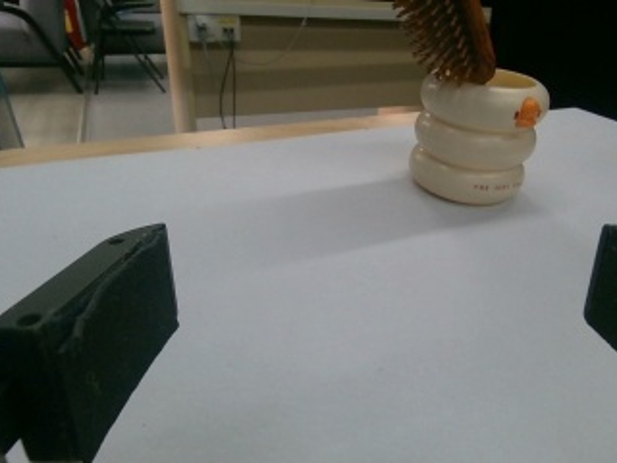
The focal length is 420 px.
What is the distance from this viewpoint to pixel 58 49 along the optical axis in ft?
9.689

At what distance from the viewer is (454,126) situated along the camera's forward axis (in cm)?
33.1

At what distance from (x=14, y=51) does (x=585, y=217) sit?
3393 millimetres

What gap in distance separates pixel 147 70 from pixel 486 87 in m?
3.393

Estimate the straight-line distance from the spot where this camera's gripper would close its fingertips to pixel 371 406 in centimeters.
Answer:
11.3

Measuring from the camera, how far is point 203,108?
1568 millimetres

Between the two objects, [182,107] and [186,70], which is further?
[182,107]

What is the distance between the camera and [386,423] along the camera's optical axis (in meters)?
0.184

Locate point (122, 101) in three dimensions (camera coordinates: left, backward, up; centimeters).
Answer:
(124.9, -290.1, 87.9)

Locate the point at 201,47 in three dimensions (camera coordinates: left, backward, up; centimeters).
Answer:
(36.5, -146.3, 63.4)

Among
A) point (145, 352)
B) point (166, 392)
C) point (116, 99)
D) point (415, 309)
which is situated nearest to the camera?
point (145, 352)

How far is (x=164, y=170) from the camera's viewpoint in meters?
0.390

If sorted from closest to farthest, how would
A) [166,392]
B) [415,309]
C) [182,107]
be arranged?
[166,392]
[415,309]
[182,107]

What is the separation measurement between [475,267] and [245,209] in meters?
0.180

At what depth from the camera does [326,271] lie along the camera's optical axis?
10.84 inches

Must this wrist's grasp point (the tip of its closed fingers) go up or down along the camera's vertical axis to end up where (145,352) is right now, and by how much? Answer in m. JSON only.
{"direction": "down", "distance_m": 0.021}

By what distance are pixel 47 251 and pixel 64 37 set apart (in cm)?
349.3

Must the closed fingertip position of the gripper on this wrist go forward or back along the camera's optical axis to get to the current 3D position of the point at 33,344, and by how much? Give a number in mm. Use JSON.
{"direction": "back", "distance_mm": 53}

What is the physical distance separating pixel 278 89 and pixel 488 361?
5.068 feet

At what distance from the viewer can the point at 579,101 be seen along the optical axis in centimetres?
114.3

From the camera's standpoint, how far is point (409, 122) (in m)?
0.608

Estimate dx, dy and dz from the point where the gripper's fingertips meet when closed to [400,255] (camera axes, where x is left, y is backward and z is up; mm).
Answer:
(-48, -181, -15)

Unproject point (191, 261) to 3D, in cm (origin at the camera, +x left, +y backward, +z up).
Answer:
(7.5, -27.9, -2.0)

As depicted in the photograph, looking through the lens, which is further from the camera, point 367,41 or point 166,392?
point 367,41

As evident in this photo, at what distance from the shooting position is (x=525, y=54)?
130.4 cm

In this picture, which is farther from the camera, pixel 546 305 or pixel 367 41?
pixel 367 41

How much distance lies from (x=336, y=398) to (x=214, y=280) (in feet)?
0.359
